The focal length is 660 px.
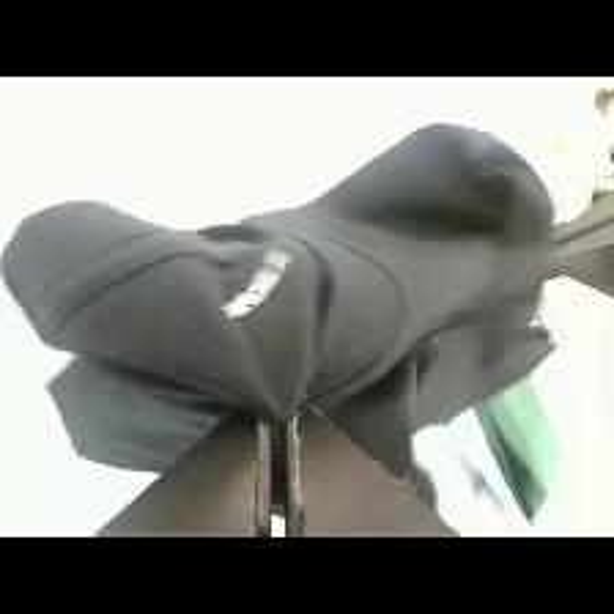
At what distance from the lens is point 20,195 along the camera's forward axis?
1.588ft

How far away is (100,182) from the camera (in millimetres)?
523

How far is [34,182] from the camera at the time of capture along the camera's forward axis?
0.49 m
